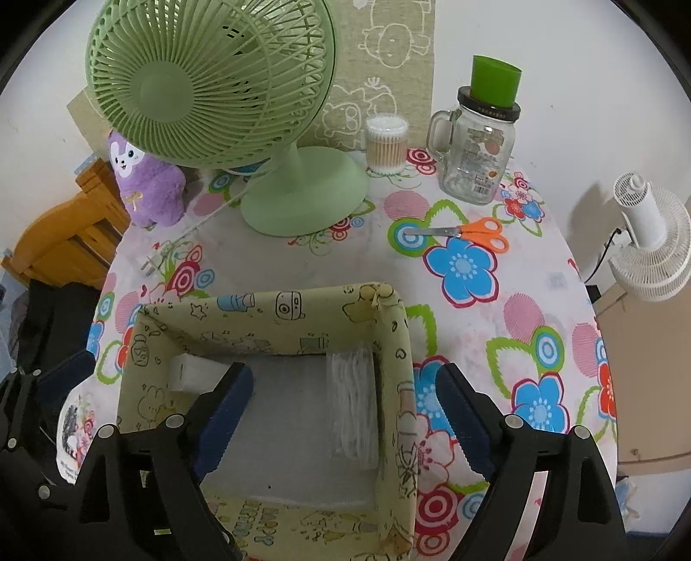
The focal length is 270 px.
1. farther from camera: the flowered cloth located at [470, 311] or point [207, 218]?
I'd go with point [207, 218].
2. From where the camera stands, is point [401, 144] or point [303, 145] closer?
Point [401, 144], I think.
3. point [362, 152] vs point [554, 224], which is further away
Point [362, 152] is further away.
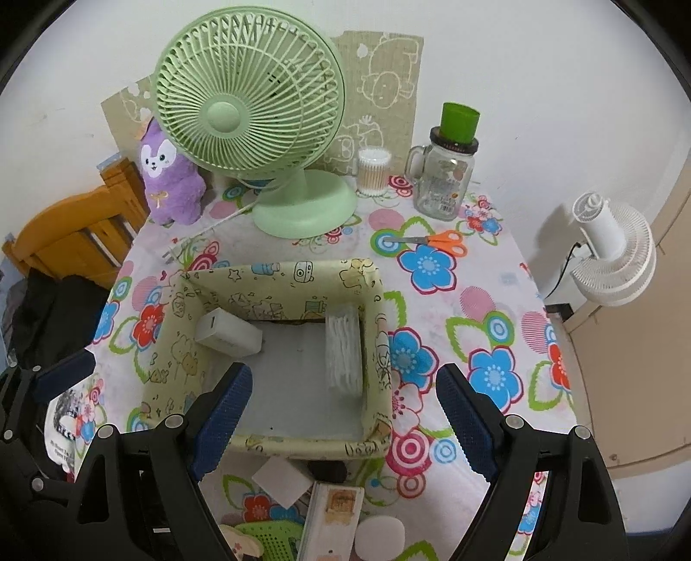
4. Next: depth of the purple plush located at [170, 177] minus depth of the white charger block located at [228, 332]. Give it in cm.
That's about 11.3 cm.
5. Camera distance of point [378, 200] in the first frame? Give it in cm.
Somewhere near 31.6 cm.
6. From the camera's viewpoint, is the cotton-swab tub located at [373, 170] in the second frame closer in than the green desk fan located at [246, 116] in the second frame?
No
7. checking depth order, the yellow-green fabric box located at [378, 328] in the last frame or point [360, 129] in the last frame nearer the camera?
Closer: the yellow-green fabric box located at [378, 328] in the last frame
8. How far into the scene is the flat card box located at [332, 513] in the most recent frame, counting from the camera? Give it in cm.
I'd estimate 17.0 cm.
